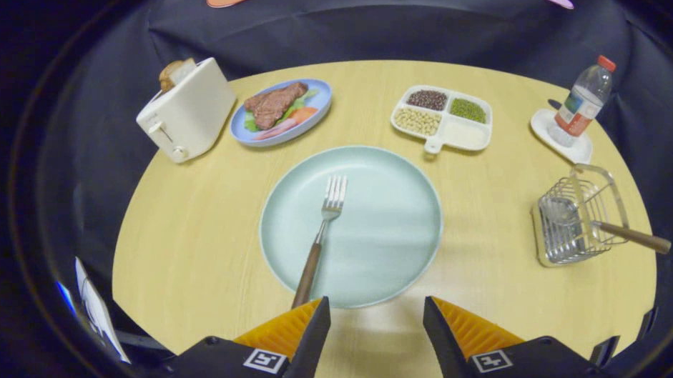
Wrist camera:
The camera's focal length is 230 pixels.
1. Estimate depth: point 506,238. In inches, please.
8.3
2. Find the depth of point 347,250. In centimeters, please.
24.4
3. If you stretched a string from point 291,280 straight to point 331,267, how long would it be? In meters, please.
0.048
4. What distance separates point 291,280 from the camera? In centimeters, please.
22.9
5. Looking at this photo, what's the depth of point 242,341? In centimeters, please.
8.0
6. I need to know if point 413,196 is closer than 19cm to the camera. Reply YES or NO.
NO
